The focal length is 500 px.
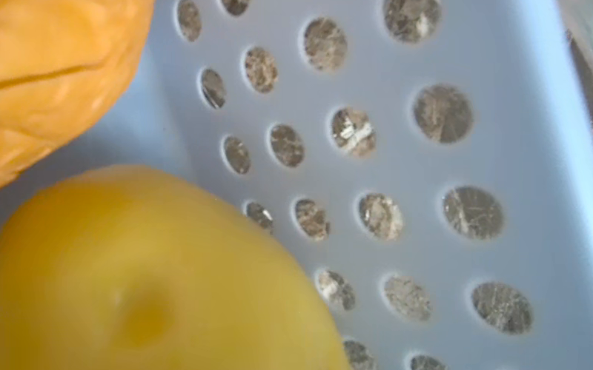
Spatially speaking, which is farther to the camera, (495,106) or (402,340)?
(402,340)

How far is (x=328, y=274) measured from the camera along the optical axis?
0.109 m

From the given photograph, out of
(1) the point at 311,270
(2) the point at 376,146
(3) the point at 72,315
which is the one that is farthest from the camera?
(1) the point at 311,270

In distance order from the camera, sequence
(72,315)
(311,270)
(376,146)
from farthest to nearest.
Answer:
1. (311,270)
2. (376,146)
3. (72,315)

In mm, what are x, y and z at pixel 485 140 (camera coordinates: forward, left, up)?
(76, -25, 6)

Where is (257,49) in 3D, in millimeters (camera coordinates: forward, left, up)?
(97, 8, 25)

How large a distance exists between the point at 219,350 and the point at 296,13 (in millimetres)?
53

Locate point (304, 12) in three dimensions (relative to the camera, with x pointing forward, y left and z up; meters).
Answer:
(0.086, -0.001, 0.028)

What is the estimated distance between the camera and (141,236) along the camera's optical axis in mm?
72

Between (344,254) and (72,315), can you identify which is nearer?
(72,315)

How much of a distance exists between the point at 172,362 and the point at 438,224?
0.046m

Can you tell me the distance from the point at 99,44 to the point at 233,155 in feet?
0.180

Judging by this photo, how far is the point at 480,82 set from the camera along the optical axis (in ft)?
0.241

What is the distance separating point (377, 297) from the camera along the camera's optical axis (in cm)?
10.2

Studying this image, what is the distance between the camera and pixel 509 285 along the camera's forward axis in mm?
85

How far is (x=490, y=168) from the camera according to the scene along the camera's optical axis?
0.078 meters

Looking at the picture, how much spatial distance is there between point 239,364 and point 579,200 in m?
0.048

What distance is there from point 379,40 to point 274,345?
0.046 m

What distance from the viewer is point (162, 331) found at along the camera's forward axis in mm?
68

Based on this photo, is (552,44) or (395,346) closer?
(552,44)

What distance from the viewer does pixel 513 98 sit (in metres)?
0.072

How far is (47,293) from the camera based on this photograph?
6.6cm
